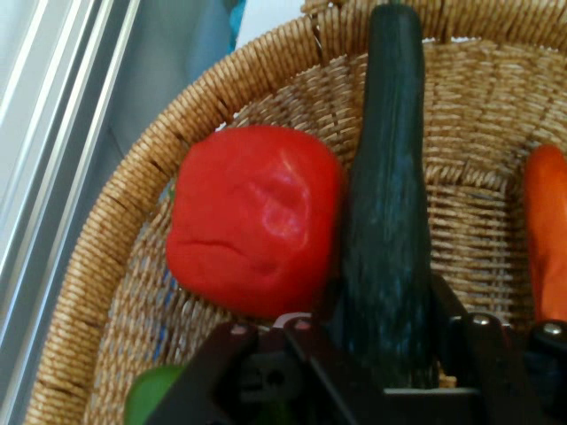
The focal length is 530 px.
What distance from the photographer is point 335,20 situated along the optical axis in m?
0.205

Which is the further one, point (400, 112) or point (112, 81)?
point (112, 81)

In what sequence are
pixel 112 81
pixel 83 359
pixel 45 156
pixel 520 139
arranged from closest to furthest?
pixel 83 359, pixel 520 139, pixel 45 156, pixel 112 81

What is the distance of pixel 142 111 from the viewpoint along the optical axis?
559mm

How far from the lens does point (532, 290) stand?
0.225 meters

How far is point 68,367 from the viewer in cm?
19.7

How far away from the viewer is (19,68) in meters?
0.397

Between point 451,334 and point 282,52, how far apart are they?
0.415 ft

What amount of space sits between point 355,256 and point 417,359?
0.035 metres

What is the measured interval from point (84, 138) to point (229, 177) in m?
0.239

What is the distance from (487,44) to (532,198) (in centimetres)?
6.3

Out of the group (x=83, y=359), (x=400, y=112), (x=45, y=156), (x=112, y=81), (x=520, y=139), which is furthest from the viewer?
(x=112, y=81)

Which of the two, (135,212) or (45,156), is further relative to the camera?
(45,156)

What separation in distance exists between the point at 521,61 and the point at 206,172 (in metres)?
0.128

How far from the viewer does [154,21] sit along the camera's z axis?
56.9 cm

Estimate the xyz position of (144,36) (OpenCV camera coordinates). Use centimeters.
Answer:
(-14.2, -18.0, 55.3)

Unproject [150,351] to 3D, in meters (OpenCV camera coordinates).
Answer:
(-0.057, 0.059, 0.228)

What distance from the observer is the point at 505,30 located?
20.0 cm

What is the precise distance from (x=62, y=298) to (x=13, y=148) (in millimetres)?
218

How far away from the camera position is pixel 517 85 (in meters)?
0.217

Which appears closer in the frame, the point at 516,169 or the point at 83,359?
the point at 83,359

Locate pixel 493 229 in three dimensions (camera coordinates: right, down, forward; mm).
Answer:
(91, 8, 234)

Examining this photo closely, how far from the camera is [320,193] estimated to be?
0.191 meters
